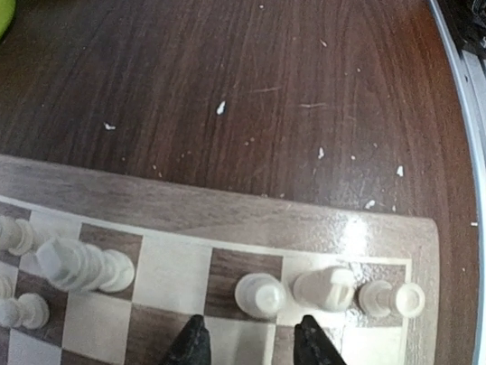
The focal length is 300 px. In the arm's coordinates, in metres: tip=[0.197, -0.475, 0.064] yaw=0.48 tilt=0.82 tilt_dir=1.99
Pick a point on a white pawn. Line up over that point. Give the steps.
White pawn: pixel (260, 294)
Spot straight below the gripper: (249, 322)
Offset right in the picture ≈ 0.001 m
Offset up in the picture ≈ 0.012 m
Picture right, in the arm's axes = (cos(yaw), sin(yaw)) = (cos(0.48), sin(0.48)) = (0.887, 0.462)
Picture up, in the arm's axes = (-sin(yaw), cos(yaw)) = (-0.462, 0.887)
Move = offset right * picture right + offset up * picture up = 0.001 * (0.887, 0.462) + 0.012 * (-0.462, 0.887) = (-0.005, 0.011) m
Goal = tip + move = (0.197, -0.475) + (-0.005, 0.011) = (0.192, -0.464) m
Distance to move = sqrt((-0.005)^2 + 0.011^2) = 0.012 m
Already lined up (within 0.02 m)? 0.012 < 0.02, so yes
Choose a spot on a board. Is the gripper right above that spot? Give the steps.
Board: pixel (191, 239)
Spot straight below the gripper: (249, 322)
Offset right in the picture ≈ -0.025 m
Offset up in the picture ≈ 0.034 m
Picture right, in the arm's axes = (cos(yaw), sin(yaw)) = (cos(0.48), sin(0.48)) = (0.887, 0.462)
Picture up, in the arm's axes = (-sin(yaw), cos(yaw)) = (-0.462, 0.887)
Move = offset right * picture right + offset up * picture up = -0.025 * (0.887, 0.462) + 0.034 * (-0.462, 0.887) = (-0.038, 0.019) m
Goal = tip + move = (0.197, -0.475) + (-0.038, 0.019) = (0.159, -0.456) m
Distance to move = sqrt((-0.038)^2 + 0.019^2) = 0.042 m
Lined up (within 0.02 m)? 0.042 >= 0.02, so no
